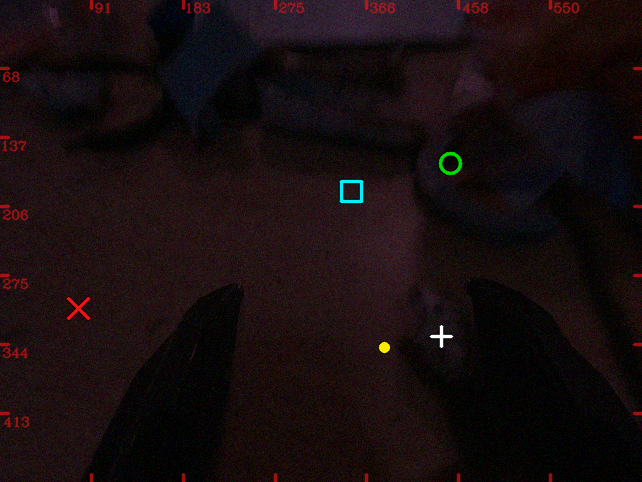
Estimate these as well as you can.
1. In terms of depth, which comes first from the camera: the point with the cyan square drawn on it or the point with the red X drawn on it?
In this photo, of the point with the cyan square drawn on it and the point with the red X drawn on it, the one closer to the camera is the point with the red X drawn on it.
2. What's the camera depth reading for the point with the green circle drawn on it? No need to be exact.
Seen from the camera, the point with the green circle drawn on it lies at a depth of 15 cm.
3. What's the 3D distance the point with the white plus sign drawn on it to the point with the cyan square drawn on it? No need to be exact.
A string stretched from the point with the white plus sign drawn on it to the point with the cyan square drawn on it would measure 7 cm.
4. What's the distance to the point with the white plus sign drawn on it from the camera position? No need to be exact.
From where the picture was taken, the point with the white plus sign drawn on it is about 10 cm away.
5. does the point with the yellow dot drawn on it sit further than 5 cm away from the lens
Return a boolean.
true
